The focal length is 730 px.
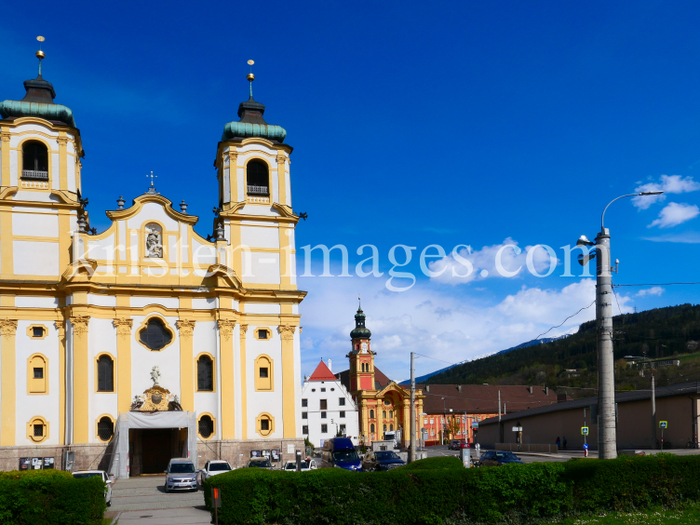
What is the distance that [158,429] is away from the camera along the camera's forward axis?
4457 centimetres

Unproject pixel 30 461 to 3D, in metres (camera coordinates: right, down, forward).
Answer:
(-17.82, 11.07, 40.64)

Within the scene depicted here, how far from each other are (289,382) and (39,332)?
15.2 meters

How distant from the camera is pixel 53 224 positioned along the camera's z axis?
44.3m

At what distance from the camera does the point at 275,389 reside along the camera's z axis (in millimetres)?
46464

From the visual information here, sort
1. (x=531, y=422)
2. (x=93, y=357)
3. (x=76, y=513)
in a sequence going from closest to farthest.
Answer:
1. (x=76, y=513)
2. (x=93, y=357)
3. (x=531, y=422)

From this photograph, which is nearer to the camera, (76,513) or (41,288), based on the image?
(76,513)

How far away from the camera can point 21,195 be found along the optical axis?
44135 mm

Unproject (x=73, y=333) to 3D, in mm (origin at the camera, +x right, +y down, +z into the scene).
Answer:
(-16037, 4122, 42257)

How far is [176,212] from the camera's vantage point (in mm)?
46771

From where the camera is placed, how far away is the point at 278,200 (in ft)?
161

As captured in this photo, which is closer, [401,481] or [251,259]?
[401,481]

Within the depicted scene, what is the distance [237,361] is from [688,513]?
1221 inches

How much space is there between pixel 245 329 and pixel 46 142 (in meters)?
16.7

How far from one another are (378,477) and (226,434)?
26.3 metres

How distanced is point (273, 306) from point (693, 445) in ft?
93.8

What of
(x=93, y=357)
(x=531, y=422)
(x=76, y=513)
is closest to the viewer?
(x=76, y=513)

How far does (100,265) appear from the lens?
44.5 m

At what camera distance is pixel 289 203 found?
162ft

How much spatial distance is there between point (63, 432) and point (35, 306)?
24.7ft

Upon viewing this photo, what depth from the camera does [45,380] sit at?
1664 inches

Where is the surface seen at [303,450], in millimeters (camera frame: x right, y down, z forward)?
(-2899, 11750, 45960)
